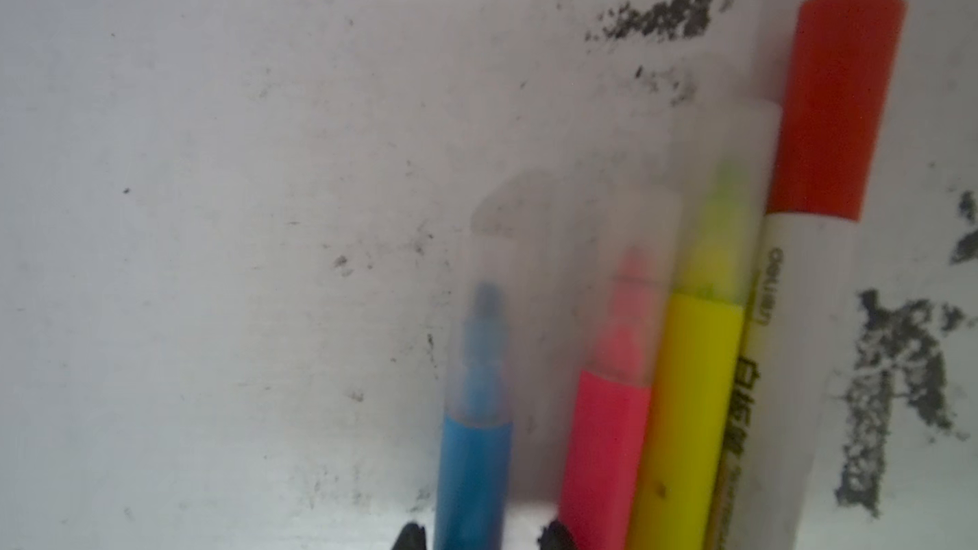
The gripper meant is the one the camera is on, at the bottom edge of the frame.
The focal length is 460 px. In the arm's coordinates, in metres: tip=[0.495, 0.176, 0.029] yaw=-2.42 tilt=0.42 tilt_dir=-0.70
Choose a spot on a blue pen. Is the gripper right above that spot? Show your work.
Blue pen: pixel (473, 482)
Where the gripper would land: (480, 545)
Gap right in the picture ≈ -0.001 m
Gap up in the picture ≈ 0.012 m
Picture right, in the arm's axes = (cos(yaw), sin(yaw)) = (cos(-2.42), sin(-2.42)) = (-0.751, -0.661)
Picture up, in the arm's axes = (-sin(yaw), cos(yaw)) = (0.661, -0.751)
Move = gap right × picture right + gap up × picture up = -0.001 × (-0.751, -0.661) + 0.012 × (0.661, -0.751) = (0.009, -0.008) m
Goal = tip + move = (0.495, 0.176) + (0.009, -0.008) = (0.504, 0.168) m
Distance to move = √(0.009² + (-0.008)²) = 0.012 m
Lined up (within 0.02 m)? 0.012 < 0.02, so yes
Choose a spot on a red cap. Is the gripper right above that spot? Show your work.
Red cap: pixel (840, 105)
Where the gripper would land: (480, 545)
Gap right in the picture ≈ 0.067 m
Gap up in the picture ≈ 0.081 m
Picture right, in the arm's axes = (cos(yaw), sin(yaw)) = (cos(-2.42), sin(-2.42)) = (-0.751, -0.661)
Picture up, in the arm's axes = (-sin(yaw), cos(yaw)) = (0.661, -0.751)
Move = gap right × picture right + gap up × picture up = 0.067 × (-0.751, -0.661) + 0.081 × (0.661, -0.751) = (0.003, -0.105) m
Goal = tip + move = (0.495, 0.176) + (0.003, -0.105) = (0.498, 0.071) m
Distance to move = √(0.003² + (-0.105)²) = 0.105 m
Lined up (within 0.02 m)? 0.105 ≥ 0.02, so no
